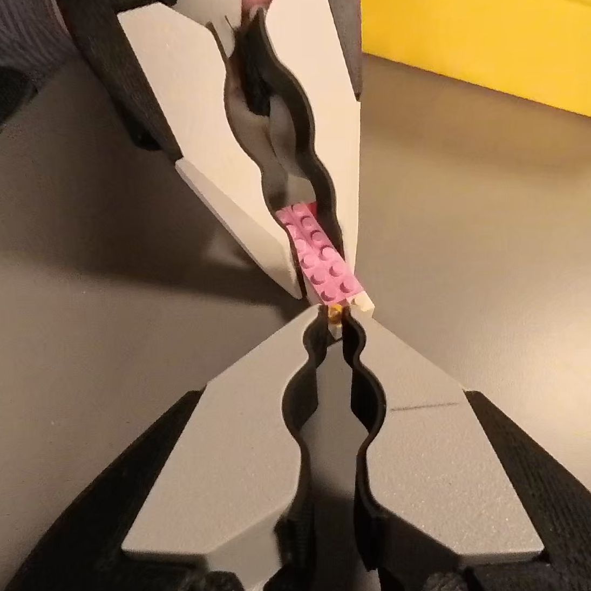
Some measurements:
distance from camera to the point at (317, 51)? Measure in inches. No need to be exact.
6 in from the camera.
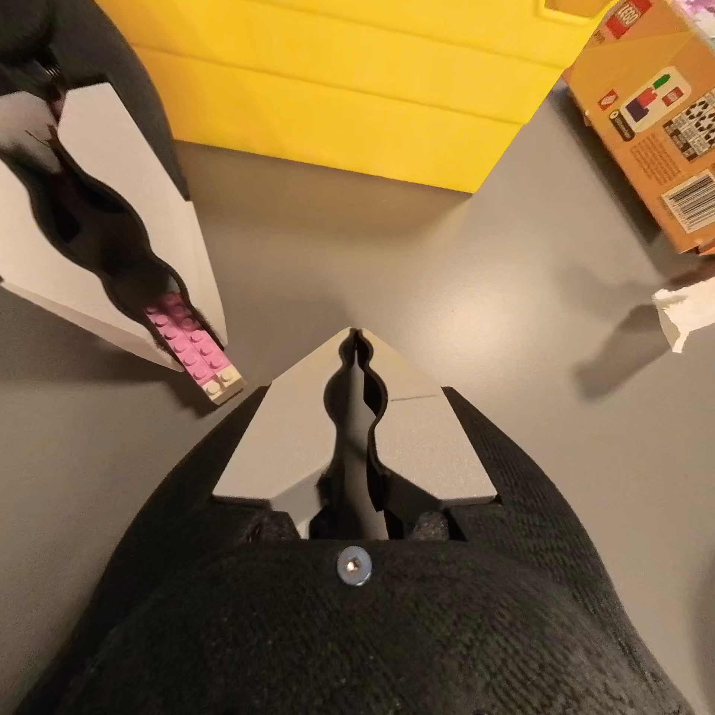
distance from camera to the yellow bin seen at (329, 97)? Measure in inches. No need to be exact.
6 in from the camera.
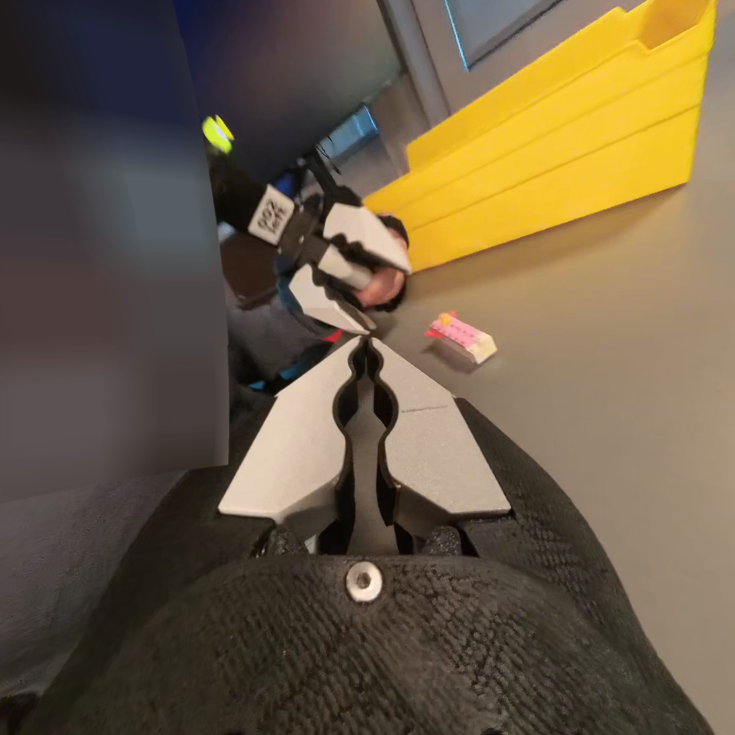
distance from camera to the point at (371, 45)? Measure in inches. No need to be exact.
44 in from the camera.
